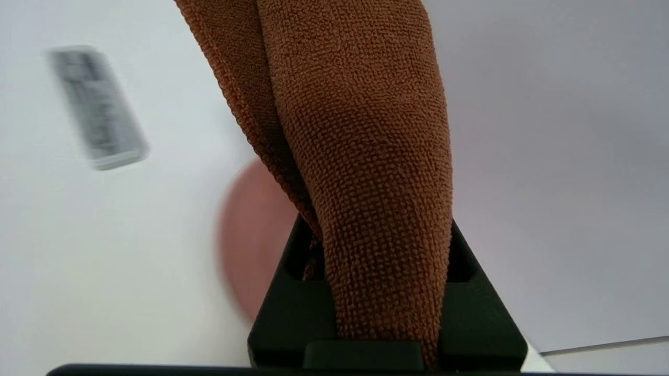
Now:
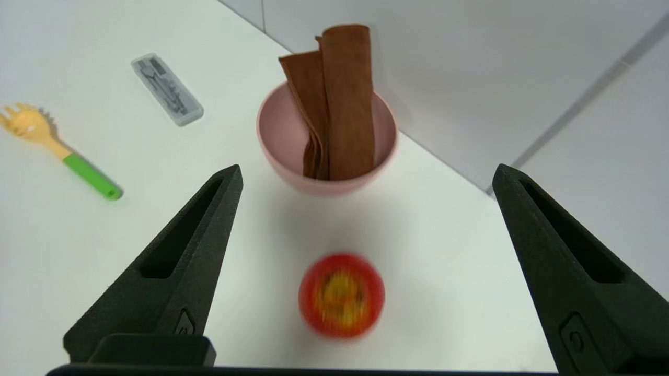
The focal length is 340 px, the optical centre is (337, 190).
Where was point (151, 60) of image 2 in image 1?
[83, 56]
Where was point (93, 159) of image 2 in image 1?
out of view
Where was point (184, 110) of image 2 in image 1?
[112, 147]
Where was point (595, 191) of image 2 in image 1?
out of view
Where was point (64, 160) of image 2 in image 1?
out of view
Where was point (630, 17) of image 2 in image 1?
out of view
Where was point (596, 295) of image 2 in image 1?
on the gripper
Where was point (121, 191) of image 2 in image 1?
out of view
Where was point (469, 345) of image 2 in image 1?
out of view
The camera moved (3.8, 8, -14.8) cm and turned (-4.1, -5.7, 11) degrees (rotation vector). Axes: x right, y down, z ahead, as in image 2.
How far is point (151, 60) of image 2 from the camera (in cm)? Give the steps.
In image 1: (83, 56)
Lens distortion: small
Without the rotation = (83, 56) rotated by (4.1, 5.7, -11) degrees = (105, 84)
Shift in x = 105 - 151 = -46 px
Pixels from centre = 105 - 337 = -232 px
Depth = (focal length * move right - pixels from centre * move ahead) / shift = (340 * 3.8 - (-232) * (-14.8)) / (-46) = (1292 - 3433.6) / (-46) = -2141.6 / (-46) = 46.6 cm
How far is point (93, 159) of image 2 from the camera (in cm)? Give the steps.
In image 1: out of view, so can't triangulate
Estimated depth: about 39.3 cm
